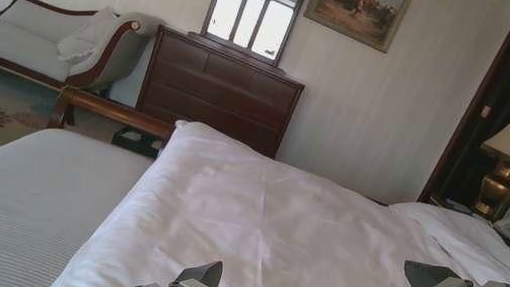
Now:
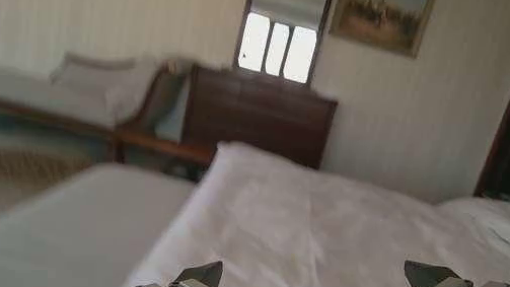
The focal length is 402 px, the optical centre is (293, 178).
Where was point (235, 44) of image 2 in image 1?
[207, 10]
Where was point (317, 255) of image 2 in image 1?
[265, 256]
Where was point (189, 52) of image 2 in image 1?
[156, 10]
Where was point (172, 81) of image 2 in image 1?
[135, 40]
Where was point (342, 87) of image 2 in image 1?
[310, 71]
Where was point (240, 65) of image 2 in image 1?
[209, 33]
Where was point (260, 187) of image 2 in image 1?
[215, 174]
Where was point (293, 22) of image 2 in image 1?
out of view
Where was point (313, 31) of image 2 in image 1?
[289, 9]
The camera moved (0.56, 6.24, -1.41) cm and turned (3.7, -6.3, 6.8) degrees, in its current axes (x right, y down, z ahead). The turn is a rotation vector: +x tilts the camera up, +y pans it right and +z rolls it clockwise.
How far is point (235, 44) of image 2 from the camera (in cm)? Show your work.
Match in image 1: (207, 10)
Lens distortion: small
Corrected for the turn = (207, 10) rotated by (-3.7, 6.3, -6.8) degrees = (237, 51)
Parallax in y = 51 − 44 = 7 px, too small to triangulate
Estimated depth ≈ 339.5 cm
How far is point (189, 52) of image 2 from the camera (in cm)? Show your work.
Match in image 1: (156, 10)
Lens distortion: small
Corrected for the turn = (156, 10) rotated by (-3.7, 6.3, -6.8) degrees = (190, 58)
Parallax in y = 58 − 52 = 6 px, too small to triangulate
Estimated depth ≈ 343.4 cm
